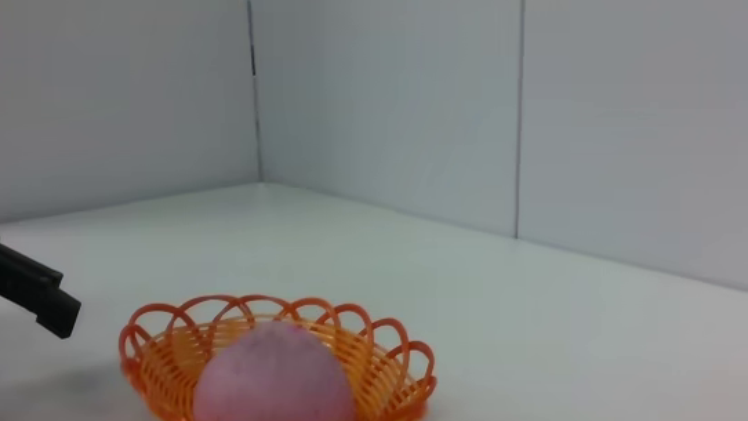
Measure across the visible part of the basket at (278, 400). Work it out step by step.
True span ≈ 11.7 cm
Endpoints: (141, 395), (425, 407)
Apparent span = √((425 - 141)² + (407 - 395)²) = 284 px
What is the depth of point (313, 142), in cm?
92.1
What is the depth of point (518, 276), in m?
0.606
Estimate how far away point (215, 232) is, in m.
0.781
